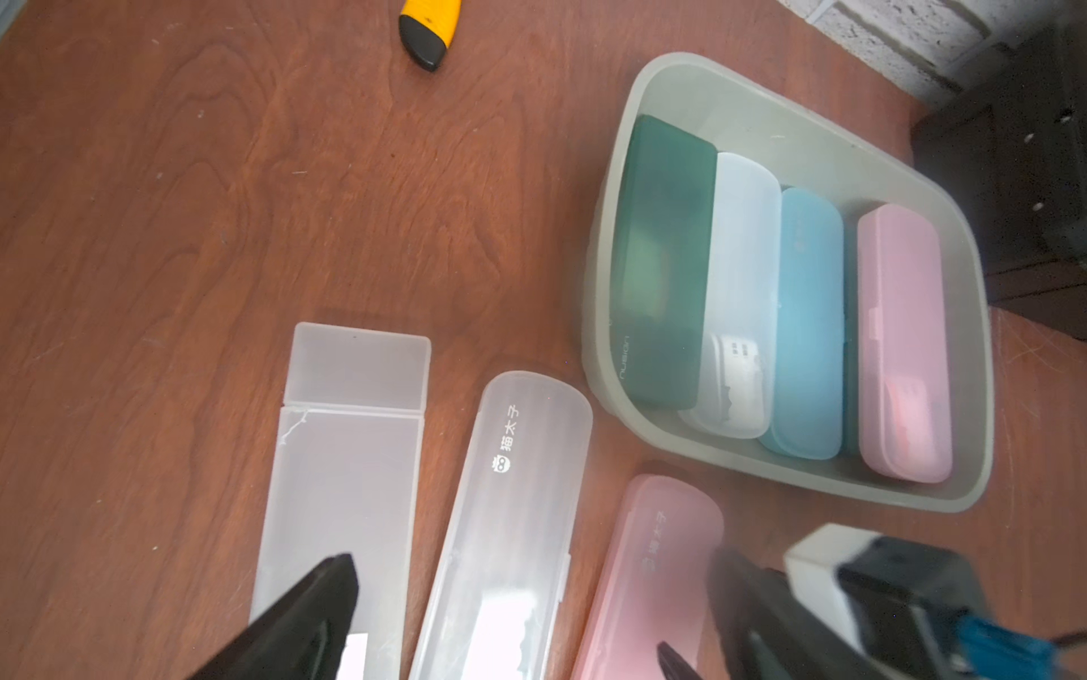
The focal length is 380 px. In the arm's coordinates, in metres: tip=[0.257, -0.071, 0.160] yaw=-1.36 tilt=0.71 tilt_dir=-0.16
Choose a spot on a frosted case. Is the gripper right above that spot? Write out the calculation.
Frosted case: at (500, 582)
Going straight down, the gripper lands at: (466, 483)
Offset right in the picture ~ 0.022 m
Offset up in the picture ~ -0.054 m
Picture right, in the arm's axes = (cos(yaw), sin(yaw)) = (cos(-1.36), sin(-1.36)) = (0.209, -0.978)
Picture up, in the arm's axes = (-sin(yaw), cos(yaw)) = (0.978, 0.209)
Move = offset right * picture right + offset up * picture up = 0.022 * (0.209, -0.978) + (-0.054) * (0.978, 0.209) = (-0.048, -0.033) m
Target = tip + move = (0.257, -0.071) + (-0.048, -0.033) = (0.209, -0.104) m
Distance to move = sqrt((-0.048)**2 + (-0.033)**2) = 0.058 m
Lined up (within 0.02 m)? 0.058 >= 0.02, so no
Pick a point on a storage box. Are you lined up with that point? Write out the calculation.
Storage box: at (685, 88)
Going straight down, the gripper lands at: (466, 483)
Offset right in the picture ~ 0.146 m
Offset up in the picture ~ 0.258 m
Picture right, in the arm's axes = (cos(yaw), sin(yaw)) = (cos(-1.36), sin(-1.36)) = (0.209, -0.978)
Picture up, in the arm's axes = (-sin(yaw), cos(yaw)) = (0.978, 0.209)
Move = offset right * picture right + offset up * picture up = 0.146 * (0.209, -0.978) + 0.258 * (0.978, 0.209) = (0.283, -0.089) m
Target = tip + move = (0.257, -0.071) + (0.283, -0.089) = (0.540, -0.160) m
Distance to move = sqrt(0.283**2 + (-0.089)**2) = 0.297 m
Lined up (within 0.02 m)? 0.297 >= 0.02, so no
